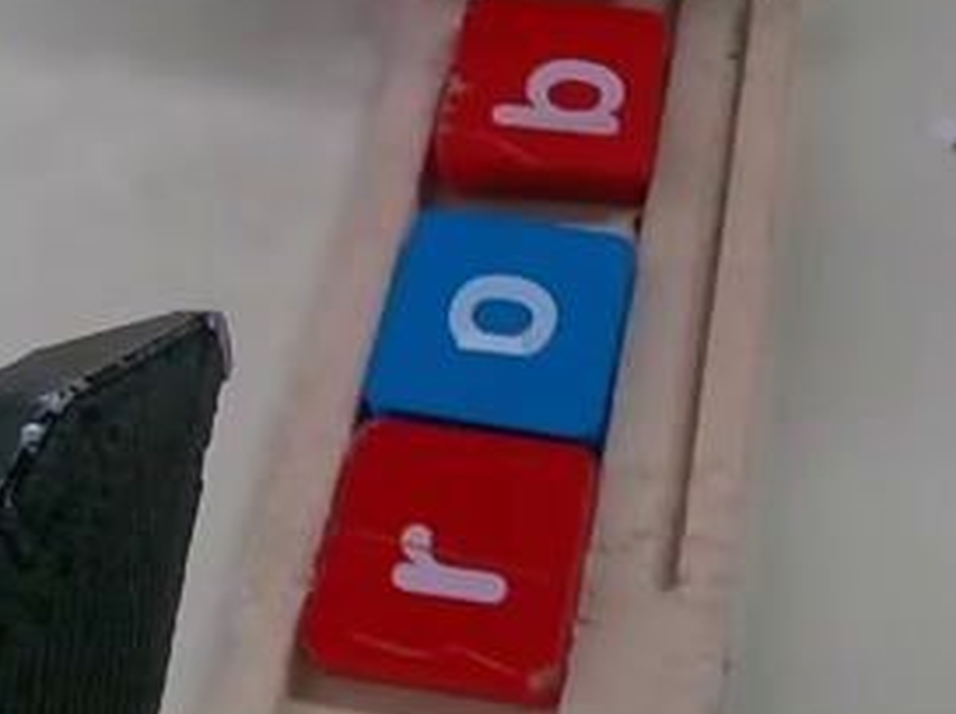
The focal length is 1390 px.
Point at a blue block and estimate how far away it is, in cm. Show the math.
Location: (502, 316)
Edge pixels: (386, 307), (622, 341)
Size in pixels = sqrt((622 - 386)^2 + (341 - 307)^2) = 238 px
Real size: about 3.1 cm
Distance = focal length * real size / size in pixels = 1390 * 3.1 / 238 = 18.1 cm
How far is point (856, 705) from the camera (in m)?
0.160
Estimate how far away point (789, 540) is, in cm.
17.0
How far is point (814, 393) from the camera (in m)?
0.181
